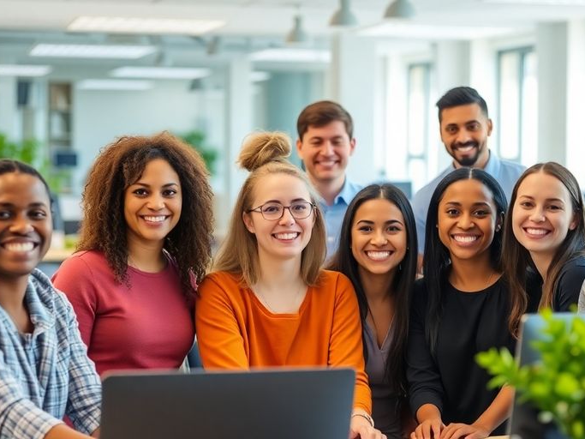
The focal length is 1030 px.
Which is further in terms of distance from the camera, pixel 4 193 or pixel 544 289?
pixel 544 289

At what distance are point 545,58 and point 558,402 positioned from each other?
832cm

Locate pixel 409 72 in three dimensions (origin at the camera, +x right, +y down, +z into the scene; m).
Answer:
(1.55, -1.95, 13.61)

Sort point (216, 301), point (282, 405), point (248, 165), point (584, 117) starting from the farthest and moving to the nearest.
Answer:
point (584, 117) → point (248, 165) → point (216, 301) → point (282, 405)

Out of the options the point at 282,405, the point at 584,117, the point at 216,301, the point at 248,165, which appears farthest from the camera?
the point at 584,117

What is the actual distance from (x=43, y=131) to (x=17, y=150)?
6071mm

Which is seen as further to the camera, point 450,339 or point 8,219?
point 450,339

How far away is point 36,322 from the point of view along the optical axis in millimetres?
2003

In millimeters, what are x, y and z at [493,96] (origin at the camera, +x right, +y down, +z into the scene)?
(2157, -1318, 10978)

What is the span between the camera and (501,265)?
285 centimetres

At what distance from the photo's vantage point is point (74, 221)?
8.66m

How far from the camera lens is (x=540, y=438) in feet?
5.33

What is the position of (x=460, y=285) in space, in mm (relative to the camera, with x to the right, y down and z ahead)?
(467, 183, 2855)

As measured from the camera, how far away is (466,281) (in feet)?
9.37

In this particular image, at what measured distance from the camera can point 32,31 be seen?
10.8 meters

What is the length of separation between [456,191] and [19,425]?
145 centimetres

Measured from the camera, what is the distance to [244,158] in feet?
10.1

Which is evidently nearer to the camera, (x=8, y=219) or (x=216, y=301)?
(x=8, y=219)

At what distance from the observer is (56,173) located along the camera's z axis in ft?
59.3

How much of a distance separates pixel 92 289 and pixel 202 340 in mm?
296

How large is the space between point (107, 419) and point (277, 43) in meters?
11.1

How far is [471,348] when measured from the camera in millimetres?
2751

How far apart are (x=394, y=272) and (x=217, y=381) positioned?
127 cm
